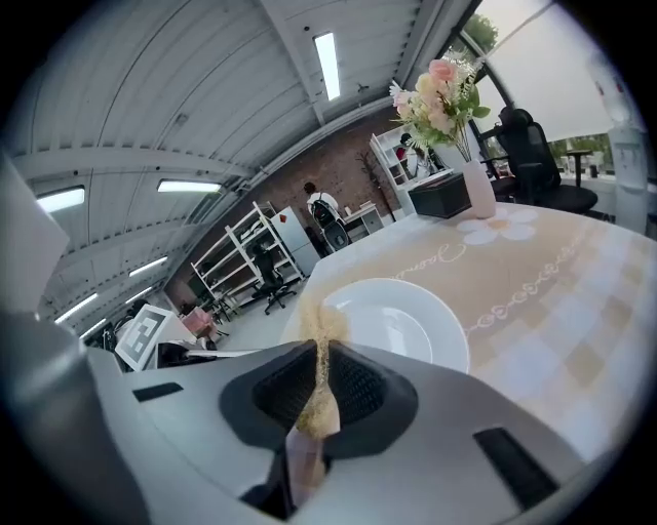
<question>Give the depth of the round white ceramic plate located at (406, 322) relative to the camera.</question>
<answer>Roughly 13.2 centimeters.</answer>
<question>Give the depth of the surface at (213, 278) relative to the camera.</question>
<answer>Roughly 384.8 centimeters.</answer>
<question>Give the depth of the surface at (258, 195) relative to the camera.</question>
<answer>Roughly 324.3 centimeters.</answer>
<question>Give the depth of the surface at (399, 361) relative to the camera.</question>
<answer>Roughly 6.9 centimeters.</answer>
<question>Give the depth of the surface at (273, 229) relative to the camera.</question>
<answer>Roughly 307.4 centimeters.</answer>
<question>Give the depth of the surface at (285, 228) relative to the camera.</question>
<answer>Roughly 301.6 centimeters.</answer>
